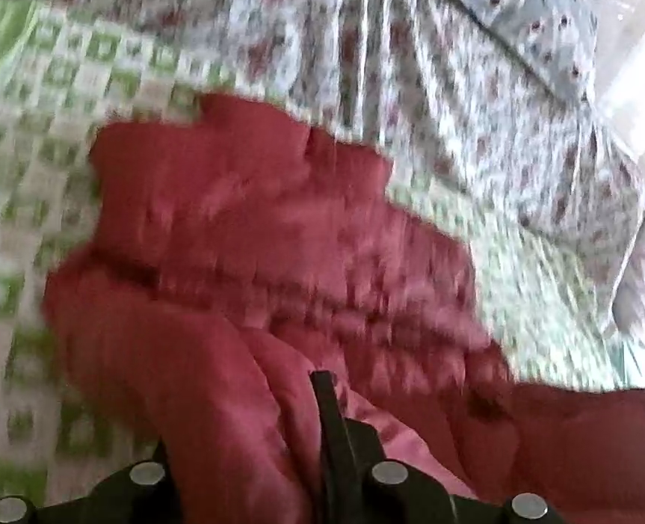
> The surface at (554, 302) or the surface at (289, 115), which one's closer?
Going with the surface at (289, 115).
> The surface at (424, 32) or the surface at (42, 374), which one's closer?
Going with the surface at (42, 374).
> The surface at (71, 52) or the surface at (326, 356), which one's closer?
Going with the surface at (326, 356).
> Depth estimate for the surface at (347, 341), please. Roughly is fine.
The camera is 404 millimetres from the surface at (347, 341).
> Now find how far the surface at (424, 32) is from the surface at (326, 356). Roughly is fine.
Approximately 527 millimetres.
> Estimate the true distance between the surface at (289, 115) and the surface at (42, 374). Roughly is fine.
Looks like 424 millimetres.
